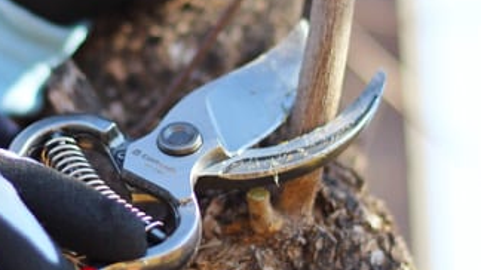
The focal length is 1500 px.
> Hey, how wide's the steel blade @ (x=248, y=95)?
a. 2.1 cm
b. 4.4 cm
a
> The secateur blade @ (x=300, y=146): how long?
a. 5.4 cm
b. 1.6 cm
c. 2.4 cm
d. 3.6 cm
a
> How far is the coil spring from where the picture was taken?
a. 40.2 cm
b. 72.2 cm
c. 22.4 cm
a
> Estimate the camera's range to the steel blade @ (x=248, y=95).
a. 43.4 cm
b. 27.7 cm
a
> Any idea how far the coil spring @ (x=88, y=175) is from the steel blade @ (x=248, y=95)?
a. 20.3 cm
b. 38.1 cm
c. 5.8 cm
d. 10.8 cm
c
